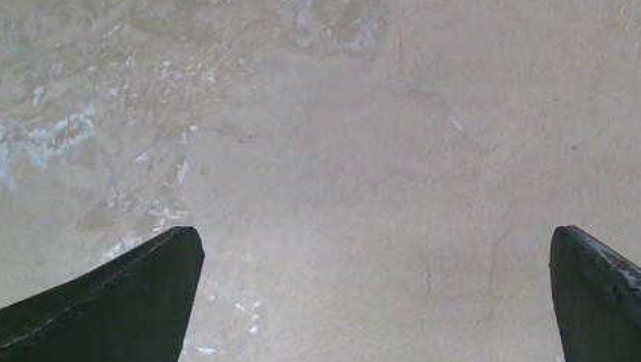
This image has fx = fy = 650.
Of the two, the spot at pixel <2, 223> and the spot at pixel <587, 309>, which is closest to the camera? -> the spot at pixel <587, 309>
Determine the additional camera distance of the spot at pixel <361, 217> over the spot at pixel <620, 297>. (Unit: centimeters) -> ~18.4 cm
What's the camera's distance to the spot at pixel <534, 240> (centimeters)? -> ~27.4 cm
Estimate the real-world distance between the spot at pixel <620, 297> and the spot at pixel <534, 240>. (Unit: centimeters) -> ~18.2 cm
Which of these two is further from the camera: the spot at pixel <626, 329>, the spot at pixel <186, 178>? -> the spot at pixel <186, 178>
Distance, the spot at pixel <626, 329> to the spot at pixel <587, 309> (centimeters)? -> ~2.0 cm
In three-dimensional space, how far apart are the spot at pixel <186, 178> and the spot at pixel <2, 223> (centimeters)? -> ~7.9 cm
